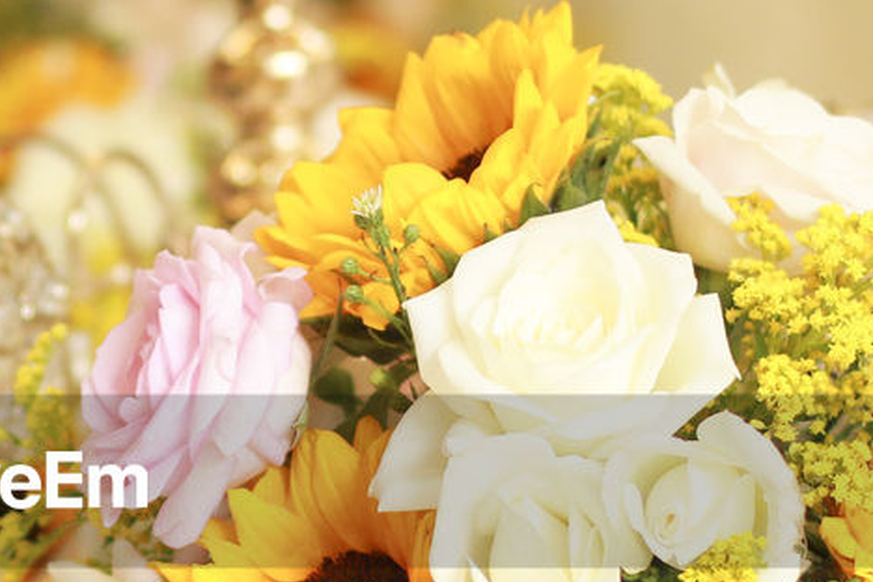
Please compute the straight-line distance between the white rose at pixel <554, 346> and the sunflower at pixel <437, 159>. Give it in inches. About 3.8 inches
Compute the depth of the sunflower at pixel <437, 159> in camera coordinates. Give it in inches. About 34.4 inches
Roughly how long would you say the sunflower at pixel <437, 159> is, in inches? About 3.3 inches
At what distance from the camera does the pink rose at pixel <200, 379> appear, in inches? About 32.5 inches
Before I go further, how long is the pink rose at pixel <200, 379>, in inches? About 2.7 inches
